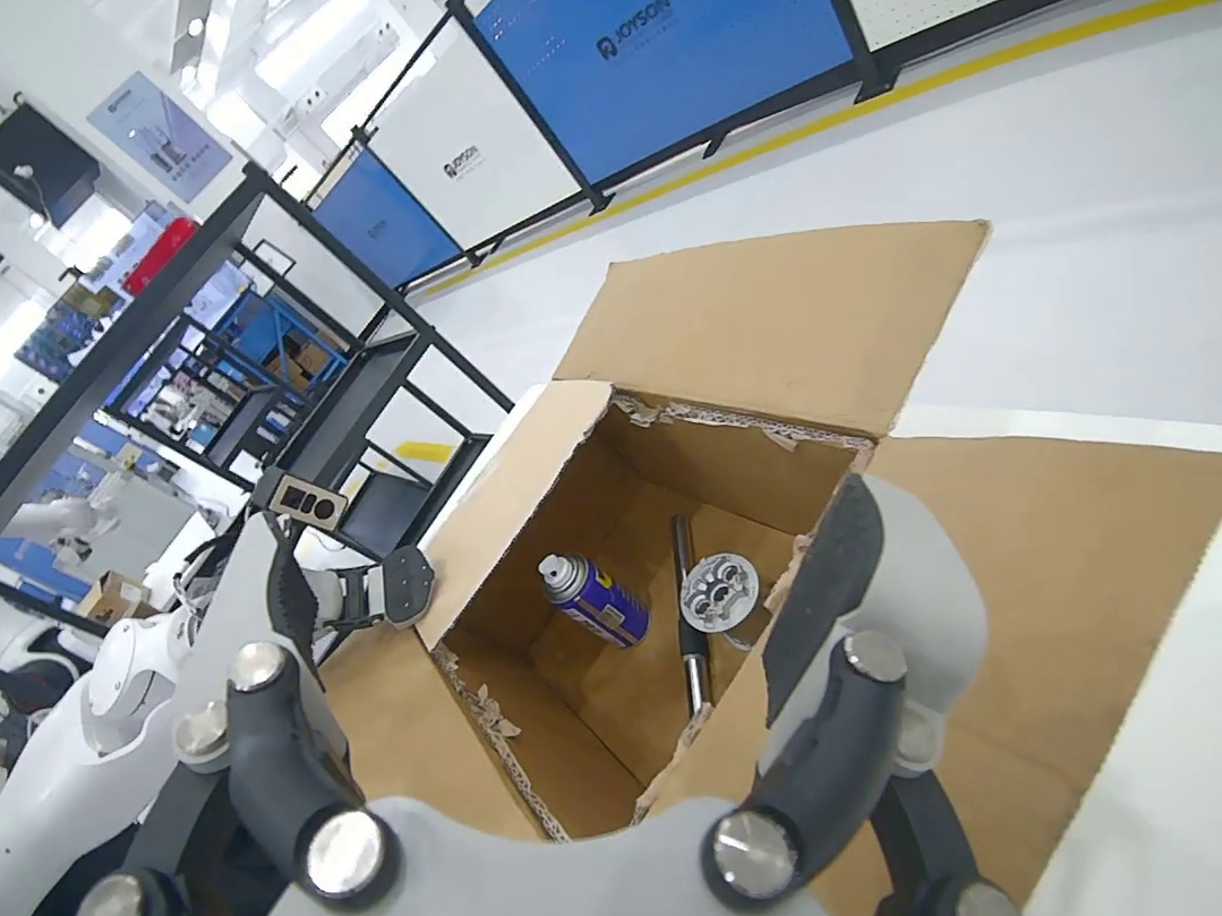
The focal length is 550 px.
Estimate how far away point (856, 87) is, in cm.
197.6
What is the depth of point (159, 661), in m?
0.39
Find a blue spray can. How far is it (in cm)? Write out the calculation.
Location: (598, 600)
Edge pixels: (575, 621), (610, 577)
Span in pixels = √((610 - 575)² + (621 - 577)²) = 56 px
Actual span ≈ 4.2 cm
Distance = focal length · actual span / span in pixels = 550 · 4.2 / 56 = 41.2 cm
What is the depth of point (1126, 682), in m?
0.14
